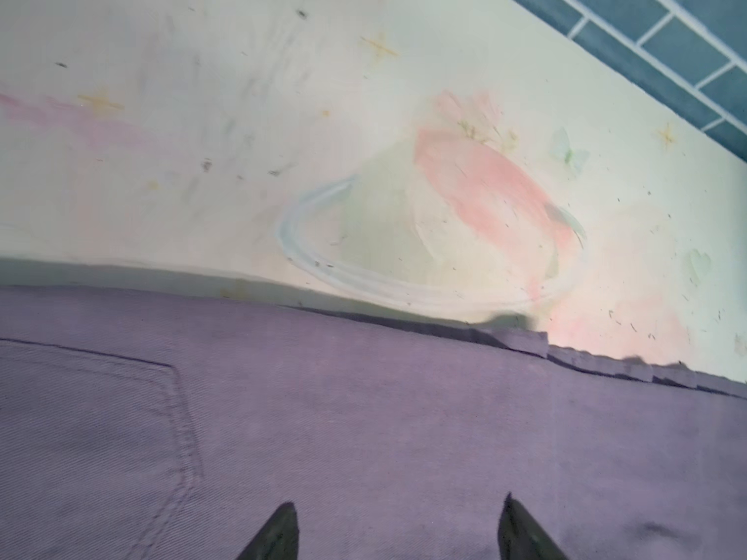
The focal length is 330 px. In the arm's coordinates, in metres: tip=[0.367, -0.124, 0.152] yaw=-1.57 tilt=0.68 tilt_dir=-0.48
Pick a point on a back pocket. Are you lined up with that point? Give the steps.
Back pocket: pixel (64, 420)
Going straight down, the gripper lands at: (331, 414)
Offset right in the picture: about -0.142 m
Offset up in the picture: about 0.006 m
Picture right, in the arm's axes = (cos(yaw), sin(yaw)) = (cos(-1.57), sin(-1.57)) = (0.001, -1.000)
Picture up, in the arm's axes = (-sin(yaw), cos(yaw)) = (1.000, 0.001)
Move = offset right * picture right + offset up * picture up = -0.142 * (0.001, -1.000) + 0.006 * (1.000, 0.001) = (0.006, 0.142) m
Target = tip + move = (0.367, -0.124) + (0.006, 0.142) = (0.373, 0.018) m
Length of the move = sqrt(0.006^2 + 0.142^2) = 0.142 m
Lined up (within 0.02 m)? 0.142 >= 0.02, so no
